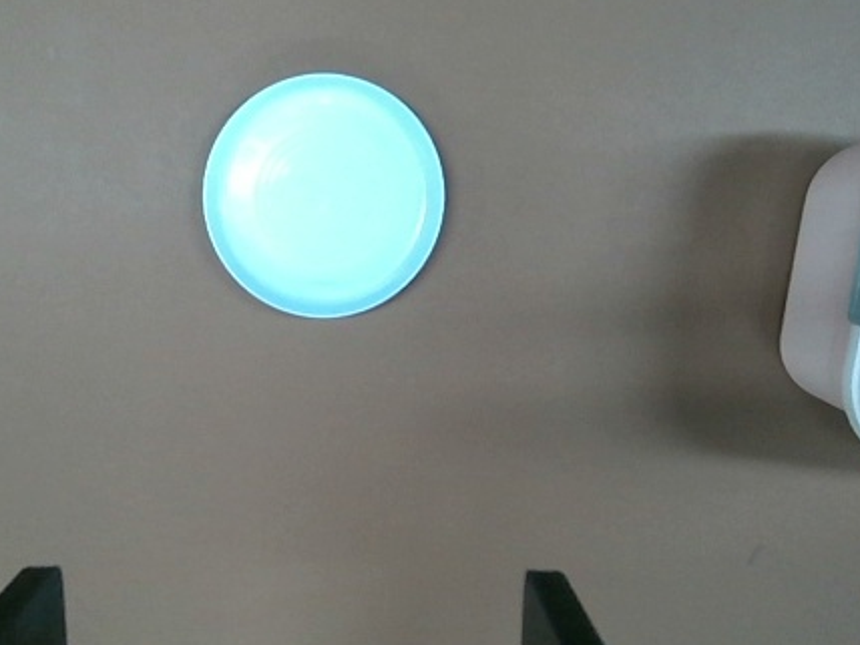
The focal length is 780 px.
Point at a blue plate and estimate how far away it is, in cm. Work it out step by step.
Position in the image: (324, 171)
Edge pixels: (323, 75), (323, 316)
Size in pixels = 316 - 75 = 241 px
True size ≈ 18.3 cm
Distance from the camera = focal length · true size / size in pixels = 780 · 18.3 / 241 = 59.2 cm
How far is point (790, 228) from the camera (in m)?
0.604
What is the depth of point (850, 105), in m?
0.591
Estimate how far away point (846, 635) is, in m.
0.644
